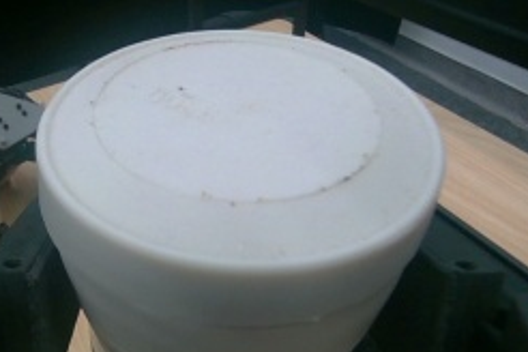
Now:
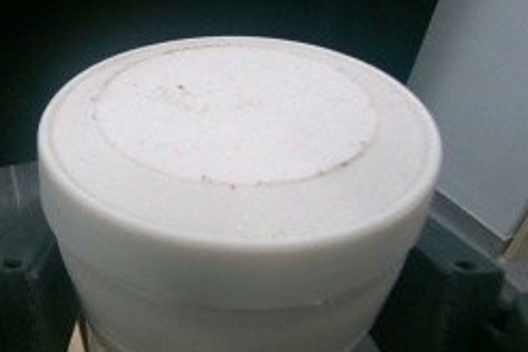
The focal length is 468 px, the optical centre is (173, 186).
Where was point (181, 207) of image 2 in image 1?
moved
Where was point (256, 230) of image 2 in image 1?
moved
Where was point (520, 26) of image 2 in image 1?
out of view
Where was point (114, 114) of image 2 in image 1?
moved
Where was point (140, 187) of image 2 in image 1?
moved
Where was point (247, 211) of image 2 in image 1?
moved
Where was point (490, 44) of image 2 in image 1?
out of view
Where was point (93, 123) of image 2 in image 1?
moved
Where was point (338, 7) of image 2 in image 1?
out of view
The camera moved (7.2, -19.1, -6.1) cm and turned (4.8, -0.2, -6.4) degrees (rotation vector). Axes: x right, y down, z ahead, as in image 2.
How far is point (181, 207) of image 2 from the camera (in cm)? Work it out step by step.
In image 1: it moved, so can't triangulate
Depth by eye: about 5.6 cm
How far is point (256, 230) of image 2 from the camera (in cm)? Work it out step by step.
In image 1: it moved, so can't triangulate
Depth by eye: about 5.3 cm
